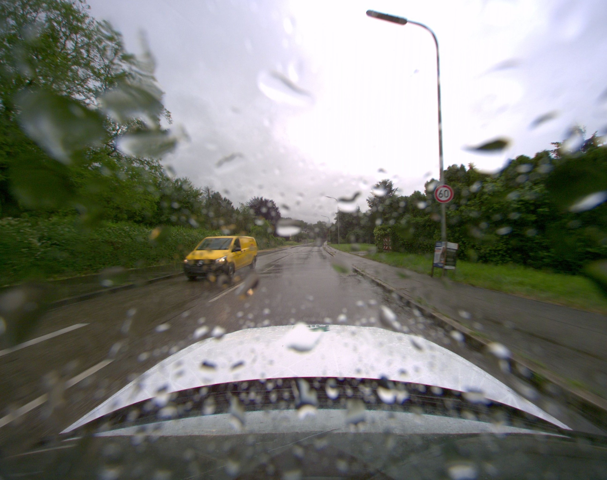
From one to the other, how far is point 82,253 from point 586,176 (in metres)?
19.7

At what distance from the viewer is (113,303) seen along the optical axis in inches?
235

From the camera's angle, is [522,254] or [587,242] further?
[522,254]

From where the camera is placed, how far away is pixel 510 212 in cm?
904

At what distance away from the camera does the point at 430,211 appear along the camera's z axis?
13.8 metres

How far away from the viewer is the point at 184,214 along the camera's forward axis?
2289 cm

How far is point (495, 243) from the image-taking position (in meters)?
9.99

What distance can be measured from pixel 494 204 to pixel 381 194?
171ft

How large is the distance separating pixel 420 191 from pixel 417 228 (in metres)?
2.46

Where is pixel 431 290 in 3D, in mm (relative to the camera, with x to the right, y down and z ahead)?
(3256, 1339, 5951)

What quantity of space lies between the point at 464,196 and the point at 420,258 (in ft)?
12.1

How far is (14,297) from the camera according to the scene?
815 cm

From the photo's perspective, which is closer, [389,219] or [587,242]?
[587,242]

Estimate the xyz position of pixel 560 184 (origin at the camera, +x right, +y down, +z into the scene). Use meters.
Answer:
(8.96, -1.89, 8.05)

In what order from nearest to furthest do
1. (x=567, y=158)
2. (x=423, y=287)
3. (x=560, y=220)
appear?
(x=423, y=287) → (x=560, y=220) → (x=567, y=158)

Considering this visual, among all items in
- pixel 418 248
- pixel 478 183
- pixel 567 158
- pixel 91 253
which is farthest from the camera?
pixel 418 248

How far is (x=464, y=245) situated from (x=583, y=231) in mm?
4872

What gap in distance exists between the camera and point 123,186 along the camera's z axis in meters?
15.8

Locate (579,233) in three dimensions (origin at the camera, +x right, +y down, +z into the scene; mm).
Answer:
(8224, -148, 6887)

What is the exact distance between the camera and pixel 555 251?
25.4 ft

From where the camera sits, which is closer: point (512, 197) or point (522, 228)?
point (512, 197)

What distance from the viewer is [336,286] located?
7560 millimetres

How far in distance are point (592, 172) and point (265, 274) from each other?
12.0 m
